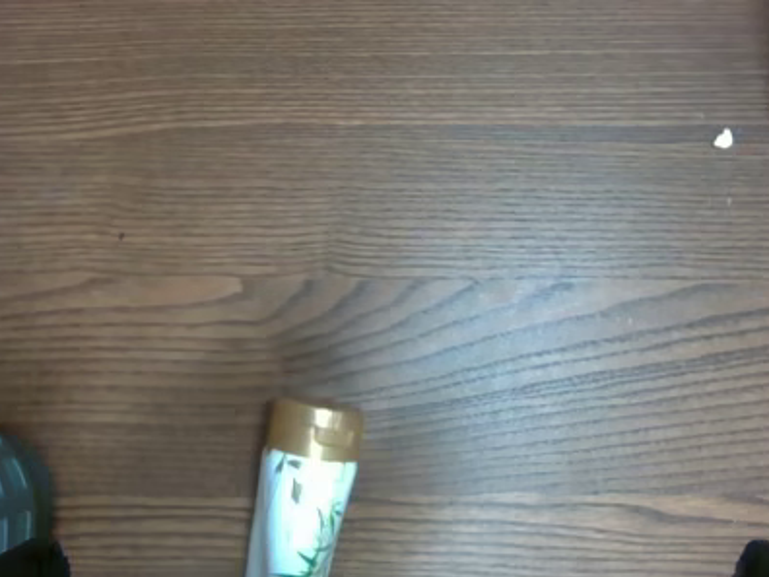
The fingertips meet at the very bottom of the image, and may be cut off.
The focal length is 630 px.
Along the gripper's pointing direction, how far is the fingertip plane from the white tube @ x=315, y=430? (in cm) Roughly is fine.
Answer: 18 centimetres
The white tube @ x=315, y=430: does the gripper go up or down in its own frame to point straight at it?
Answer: down
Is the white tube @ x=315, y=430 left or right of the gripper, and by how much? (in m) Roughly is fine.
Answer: 0.04 metres left
